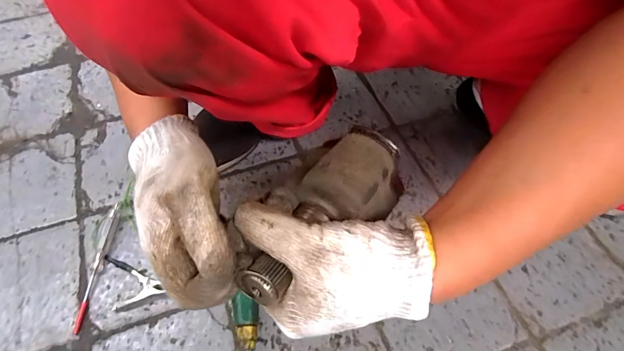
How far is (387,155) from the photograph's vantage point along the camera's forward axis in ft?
0.978

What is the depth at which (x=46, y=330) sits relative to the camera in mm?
382

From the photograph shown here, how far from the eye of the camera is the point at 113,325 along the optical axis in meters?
0.395

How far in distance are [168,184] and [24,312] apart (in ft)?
1.020

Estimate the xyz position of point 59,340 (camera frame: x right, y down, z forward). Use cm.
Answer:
(-27.3, 17.8, 38.1)

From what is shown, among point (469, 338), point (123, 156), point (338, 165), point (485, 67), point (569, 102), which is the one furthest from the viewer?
point (123, 156)

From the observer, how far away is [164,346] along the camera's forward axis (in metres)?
0.391

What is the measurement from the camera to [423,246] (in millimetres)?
224

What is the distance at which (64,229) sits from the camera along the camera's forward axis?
442 mm

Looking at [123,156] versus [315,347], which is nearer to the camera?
[315,347]

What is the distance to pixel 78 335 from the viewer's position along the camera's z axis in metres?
0.387

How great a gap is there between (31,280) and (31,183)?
0.138m

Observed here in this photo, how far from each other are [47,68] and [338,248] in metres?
0.616

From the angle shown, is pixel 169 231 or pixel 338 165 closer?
pixel 169 231

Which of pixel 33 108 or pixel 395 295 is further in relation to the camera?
pixel 33 108

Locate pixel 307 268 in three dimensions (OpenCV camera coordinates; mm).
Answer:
(-3, 55, 222)

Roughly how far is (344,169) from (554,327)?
339 mm

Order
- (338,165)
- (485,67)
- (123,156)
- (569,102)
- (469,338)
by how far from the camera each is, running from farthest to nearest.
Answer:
(123,156)
(469,338)
(485,67)
(338,165)
(569,102)

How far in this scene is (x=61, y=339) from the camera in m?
0.382

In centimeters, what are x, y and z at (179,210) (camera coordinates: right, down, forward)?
(-8.7, 2.3, 23.4)

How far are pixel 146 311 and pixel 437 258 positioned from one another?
33.3 centimetres

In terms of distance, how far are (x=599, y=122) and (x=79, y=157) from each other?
562 millimetres

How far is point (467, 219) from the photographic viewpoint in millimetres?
221
